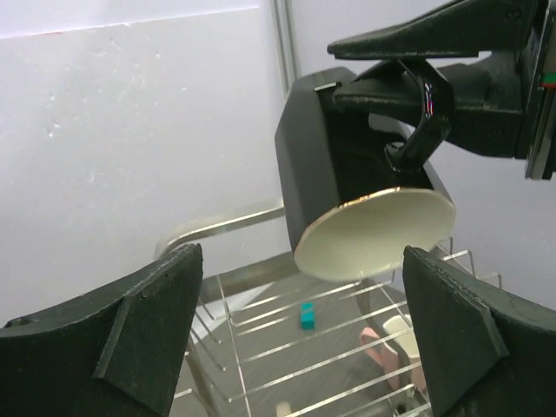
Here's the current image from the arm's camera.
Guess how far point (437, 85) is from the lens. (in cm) around 14.7cm
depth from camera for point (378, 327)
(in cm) around 58.8cm
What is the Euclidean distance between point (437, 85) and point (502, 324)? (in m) around 0.106m
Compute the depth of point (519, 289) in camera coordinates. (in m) around 0.621m
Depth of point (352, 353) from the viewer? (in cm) around 66.5cm
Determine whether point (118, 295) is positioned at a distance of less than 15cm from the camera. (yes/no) yes
